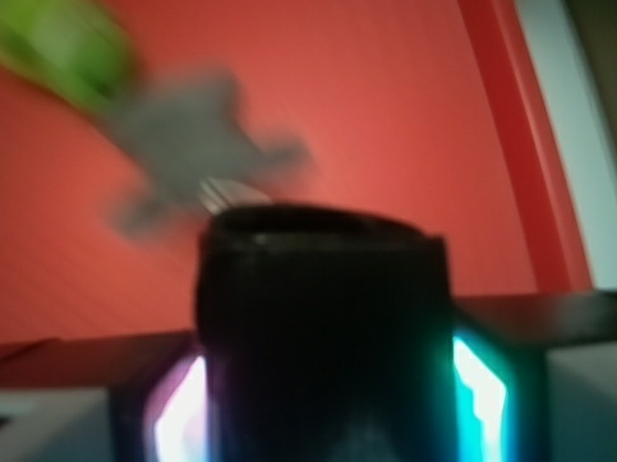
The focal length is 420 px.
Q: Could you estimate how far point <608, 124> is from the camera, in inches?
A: Its depth is about 7.1 inches.
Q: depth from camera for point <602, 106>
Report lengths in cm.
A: 18.0 centimeters.
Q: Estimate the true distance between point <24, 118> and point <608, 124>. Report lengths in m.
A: Just about 0.255 meters.
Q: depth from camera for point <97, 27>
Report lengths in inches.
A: 5.7 inches.
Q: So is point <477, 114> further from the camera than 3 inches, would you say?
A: yep
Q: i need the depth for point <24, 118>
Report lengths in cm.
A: Around 16.8 centimeters.
